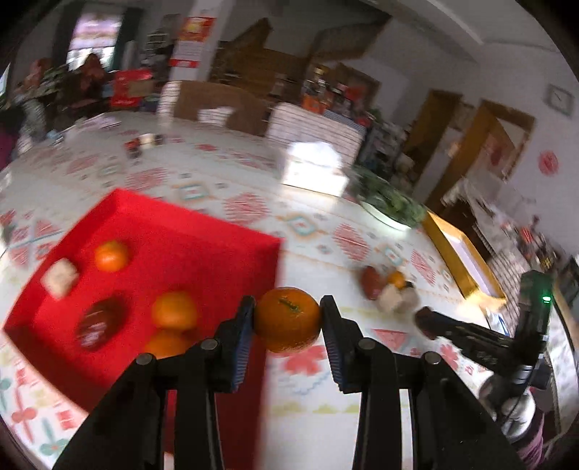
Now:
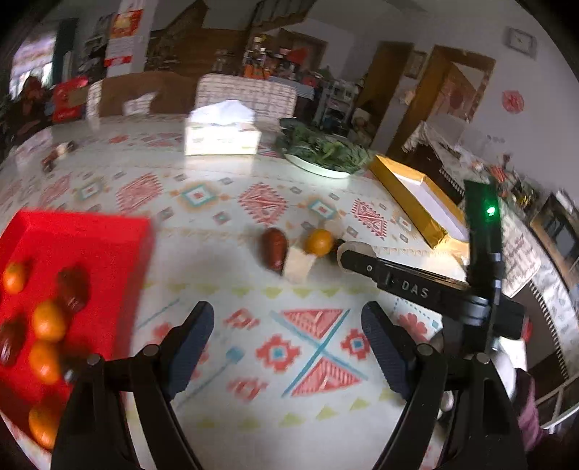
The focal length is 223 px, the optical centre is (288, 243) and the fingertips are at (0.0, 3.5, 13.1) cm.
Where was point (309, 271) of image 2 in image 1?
[394, 305]
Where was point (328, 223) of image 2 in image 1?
[398, 268]
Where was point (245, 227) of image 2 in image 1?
[343, 261]
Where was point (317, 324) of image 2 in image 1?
[394, 341]
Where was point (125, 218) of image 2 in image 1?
[258, 233]
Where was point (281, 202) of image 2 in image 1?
[363, 244]
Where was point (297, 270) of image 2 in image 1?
[386, 301]
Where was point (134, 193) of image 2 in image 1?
[241, 208]
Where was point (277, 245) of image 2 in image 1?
[374, 280]
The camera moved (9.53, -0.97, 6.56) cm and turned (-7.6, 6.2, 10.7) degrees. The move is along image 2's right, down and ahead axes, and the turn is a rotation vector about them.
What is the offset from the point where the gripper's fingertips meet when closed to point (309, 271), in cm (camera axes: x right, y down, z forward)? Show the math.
Match in image 1: (394, 305)
Lens distortion: too large to triangulate
Depth ~ 24.2 cm
Right of the camera = (x - centre x) * depth / focal length = (309 - 288) * 24.2 / 223 = 2.3 cm
Down from the camera = (y - centre y) * depth / focal length = (271 - 243) * 24.2 / 223 = 3.0 cm
From the fingertips = (right, down, depth) - fingertips = (2.3, 3.0, 24.2) - (0.0, 3.5, 13.1) = (2.3, -0.5, 11.1) cm
Between the fingers? no
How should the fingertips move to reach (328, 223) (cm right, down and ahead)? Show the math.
Match in image 1: (398, 268)
Lens distortion: too large to triangulate
Depth ~ 28.1 cm
Right of the camera = (x - centre x) * depth / focal length = (328 - 288) * 28.1 / 223 = 5.0 cm
Down from the camera = (y - centre y) * depth / focal length = (223 - 243) * 28.1 / 223 = -2.5 cm
From the fingertips = (right, down, depth) - fingertips = (5.0, -2.5, 28.1) - (0.0, 3.5, 13.1) = (5.0, -6.0, 15.0) cm
Between the fingers? no
